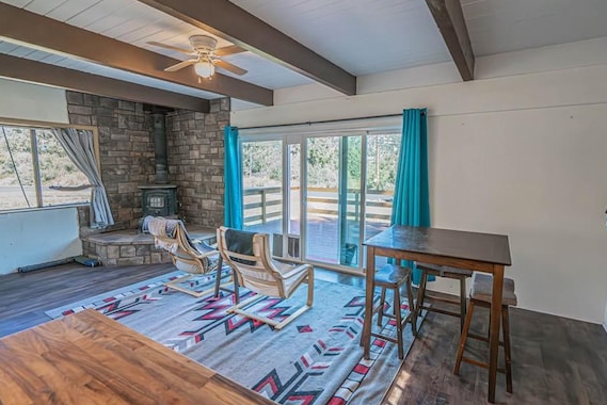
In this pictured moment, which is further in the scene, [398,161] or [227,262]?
[398,161]

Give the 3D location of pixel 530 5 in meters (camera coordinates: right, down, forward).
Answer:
(1.65, -1.44, 2.32)

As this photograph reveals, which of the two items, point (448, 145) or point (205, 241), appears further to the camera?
point (205, 241)

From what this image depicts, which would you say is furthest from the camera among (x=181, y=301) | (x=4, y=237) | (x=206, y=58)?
(x=4, y=237)

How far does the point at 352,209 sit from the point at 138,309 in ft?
9.27

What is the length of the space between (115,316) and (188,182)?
3.33 metres

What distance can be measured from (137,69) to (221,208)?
116 inches

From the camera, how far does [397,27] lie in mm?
2658

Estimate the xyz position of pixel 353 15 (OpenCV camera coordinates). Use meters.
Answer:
(0.39, -1.45, 2.43)

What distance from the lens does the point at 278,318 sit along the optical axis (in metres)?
3.07

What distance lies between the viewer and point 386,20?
253cm

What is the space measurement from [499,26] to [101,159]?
18.6ft

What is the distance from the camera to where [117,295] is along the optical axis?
359 centimetres

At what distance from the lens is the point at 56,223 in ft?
15.6

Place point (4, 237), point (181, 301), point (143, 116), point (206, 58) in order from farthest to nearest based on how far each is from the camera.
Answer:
1. point (143, 116)
2. point (4, 237)
3. point (181, 301)
4. point (206, 58)

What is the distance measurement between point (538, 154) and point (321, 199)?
8.39ft

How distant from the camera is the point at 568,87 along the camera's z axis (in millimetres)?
2967

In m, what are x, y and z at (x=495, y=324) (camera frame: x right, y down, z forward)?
(1.21, 0.77, 2.00)

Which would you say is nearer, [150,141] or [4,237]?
[4,237]

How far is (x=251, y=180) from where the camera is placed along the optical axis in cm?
530

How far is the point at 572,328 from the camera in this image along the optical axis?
2.93 meters

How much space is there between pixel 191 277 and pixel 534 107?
4320 mm

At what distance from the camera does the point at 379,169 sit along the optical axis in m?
4.11
